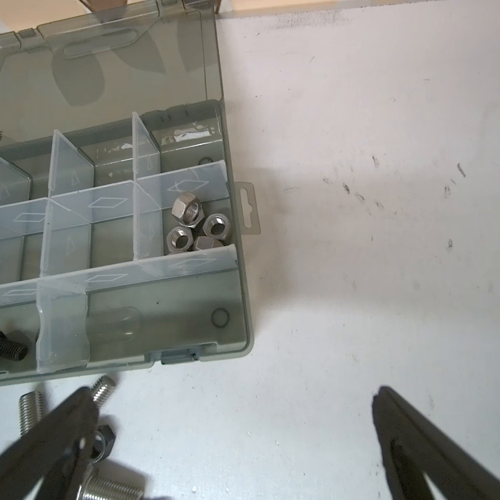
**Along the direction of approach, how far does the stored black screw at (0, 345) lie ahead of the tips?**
12.0 cm

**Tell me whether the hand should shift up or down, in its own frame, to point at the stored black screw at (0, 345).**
Down

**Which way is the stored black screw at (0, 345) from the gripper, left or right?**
Left

